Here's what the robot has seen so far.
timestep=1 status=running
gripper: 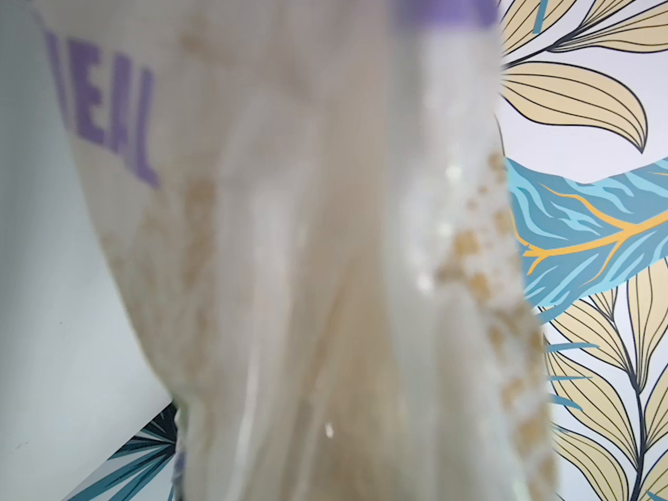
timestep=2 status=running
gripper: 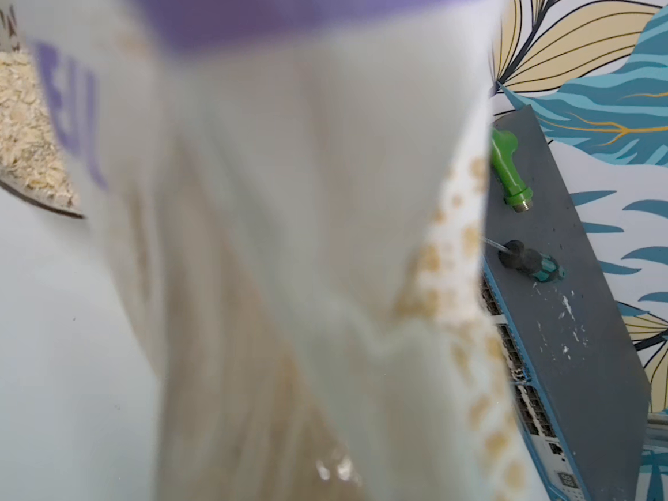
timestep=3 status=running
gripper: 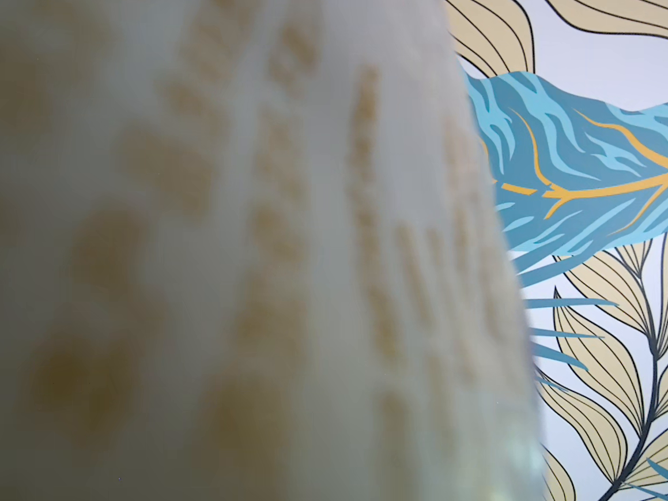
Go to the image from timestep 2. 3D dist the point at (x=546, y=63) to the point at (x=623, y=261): 11.5 in
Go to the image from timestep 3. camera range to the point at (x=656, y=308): 21.4 in
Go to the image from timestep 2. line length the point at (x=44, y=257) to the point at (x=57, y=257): 0.2 in
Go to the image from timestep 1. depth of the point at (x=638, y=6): 19.6 in
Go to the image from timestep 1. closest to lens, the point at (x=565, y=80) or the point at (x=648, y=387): the point at (x=565, y=80)
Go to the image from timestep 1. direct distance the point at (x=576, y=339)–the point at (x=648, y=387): 4.3 in
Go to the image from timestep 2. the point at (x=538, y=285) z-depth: 18.6 in
